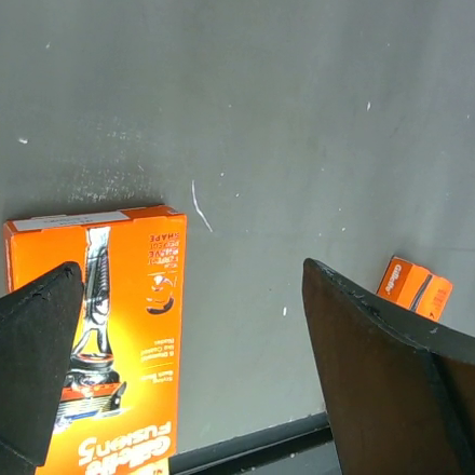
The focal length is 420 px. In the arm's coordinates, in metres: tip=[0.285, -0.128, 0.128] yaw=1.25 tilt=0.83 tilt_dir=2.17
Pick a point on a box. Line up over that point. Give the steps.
Box: at (116, 421)
Going straight down, the gripper lands at: (95, 218)
Gap right in the picture ≈ 0.006 m
Gap up in the picture ≈ -0.134 m
Picture right, in the arm's axes = (cos(yaw), sin(yaw)) = (cos(1.25), sin(1.25)) = (0.315, 0.949)
Picture up, in the arm's axes = (-sin(yaw), cos(yaw)) = (-0.949, 0.315)
Move = gap right × picture right + gap up × picture up = 0.006 × (0.315, 0.949) + (-0.134) × (-0.949, 0.315) = (0.129, -0.037) m
Goal = tip + move = (0.285, -0.128) + (0.129, -0.037) = (0.414, -0.165) m
Distance to move = √(0.129² + (-0.037)²) = 0.134 m
Already lined up (within 0.02 m)? 0.134 ≥ 0.02, so no
